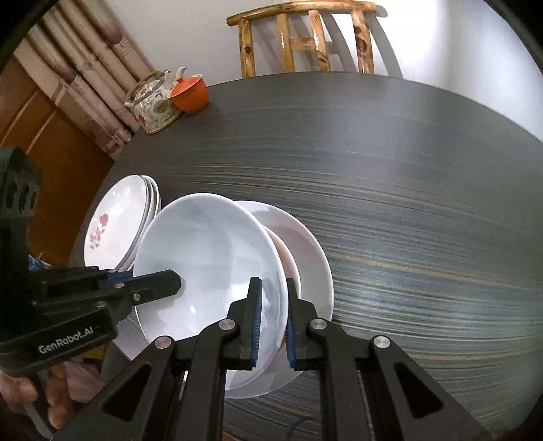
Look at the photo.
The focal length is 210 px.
Prompt: the depth at point (247,347), in centimeters? Round it. Leave out the unit.
Response: 7

Prompt: More than 30 cm between the camera and point (422,316)? Reply YES or NO.
Response: NO

Prompt: I'm wondering how far point (393,229) is from point (422,316). Report lengths in centimeters. Round it. Leave out the unit.
Response: 9

Prompt: Estimate the distance from the camera to point (319,100). Report lengths in centimeters. Round it. Leave out the unit.
Response: 29

Prompt: Need the closer of point (387,211) and point (348,169) to the camera.
Response: point (387,211)

